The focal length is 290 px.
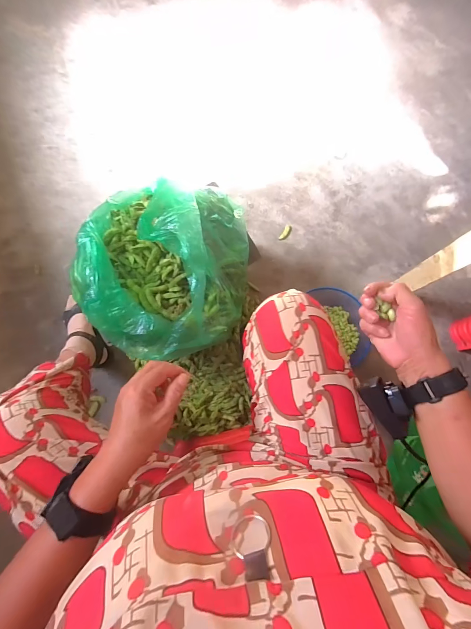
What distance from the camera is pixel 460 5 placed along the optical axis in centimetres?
127.3

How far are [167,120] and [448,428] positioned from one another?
126.6cm

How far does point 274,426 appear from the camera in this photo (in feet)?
1.297

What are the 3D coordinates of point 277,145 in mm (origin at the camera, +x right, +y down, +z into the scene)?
(158, -634, 1103)

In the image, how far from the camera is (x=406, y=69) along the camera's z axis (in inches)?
46.69

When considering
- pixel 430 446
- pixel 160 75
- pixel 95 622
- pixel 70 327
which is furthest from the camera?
pixel 160 75

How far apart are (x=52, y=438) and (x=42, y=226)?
75.2cm

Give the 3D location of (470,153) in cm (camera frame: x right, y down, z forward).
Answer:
(91.7, -62.9, 114.3)

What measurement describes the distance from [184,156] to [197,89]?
10.80 inches

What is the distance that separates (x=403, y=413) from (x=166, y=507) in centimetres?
27.1

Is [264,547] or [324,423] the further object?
[324,423]

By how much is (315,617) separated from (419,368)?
268mm

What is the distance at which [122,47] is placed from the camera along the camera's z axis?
1.156 metres

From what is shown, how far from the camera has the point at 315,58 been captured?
1.153 meters

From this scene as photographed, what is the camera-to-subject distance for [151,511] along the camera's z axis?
0.805 feet

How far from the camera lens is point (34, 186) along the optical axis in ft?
3.239

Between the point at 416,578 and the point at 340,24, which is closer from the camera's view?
the point at 416,578

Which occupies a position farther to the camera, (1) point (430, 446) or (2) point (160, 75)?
(2) point (160, 75)

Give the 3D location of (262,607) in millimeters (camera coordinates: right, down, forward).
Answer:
(16, 171, 171)

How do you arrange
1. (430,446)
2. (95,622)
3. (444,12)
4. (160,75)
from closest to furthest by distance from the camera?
(95,622)
(430,446)
(160,75)
(444,12)

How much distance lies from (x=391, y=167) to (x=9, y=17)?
1700mm

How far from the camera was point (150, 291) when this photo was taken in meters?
0.578

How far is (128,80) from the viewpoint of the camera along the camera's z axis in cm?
112.0
